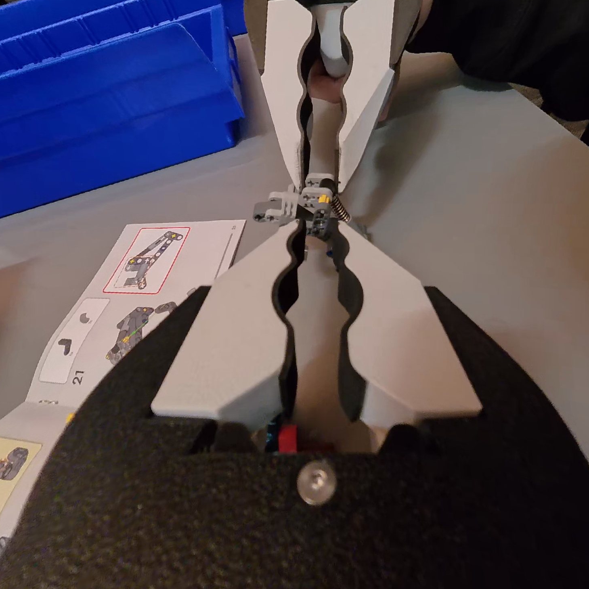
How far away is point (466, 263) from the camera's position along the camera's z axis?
0.18 m

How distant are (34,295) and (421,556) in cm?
29.6

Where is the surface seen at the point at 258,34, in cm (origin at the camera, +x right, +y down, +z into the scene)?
(-1.8, -13.8, 15.9)

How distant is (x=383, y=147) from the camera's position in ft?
0.79

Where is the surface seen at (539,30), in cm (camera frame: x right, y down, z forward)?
(17.5, -18.9, 19.7)

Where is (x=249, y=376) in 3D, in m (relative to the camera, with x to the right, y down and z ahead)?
(-0.009, 0.017, 0.074)

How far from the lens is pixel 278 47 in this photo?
156mm

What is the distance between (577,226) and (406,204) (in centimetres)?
9.7

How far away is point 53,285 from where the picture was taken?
0.26 m

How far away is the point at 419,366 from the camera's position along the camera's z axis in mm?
73

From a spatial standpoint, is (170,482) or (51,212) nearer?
(170,482)

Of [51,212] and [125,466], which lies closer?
[125,466]

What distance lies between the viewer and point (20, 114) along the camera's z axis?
0.766 ft

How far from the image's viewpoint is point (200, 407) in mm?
69

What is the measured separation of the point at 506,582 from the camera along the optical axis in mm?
43

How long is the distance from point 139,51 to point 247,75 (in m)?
0.18

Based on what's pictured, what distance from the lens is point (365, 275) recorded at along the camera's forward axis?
10.0 cm

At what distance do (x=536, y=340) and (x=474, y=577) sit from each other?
0.471ft

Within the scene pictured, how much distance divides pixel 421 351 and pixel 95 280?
0.24 metres

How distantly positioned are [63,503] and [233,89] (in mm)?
276
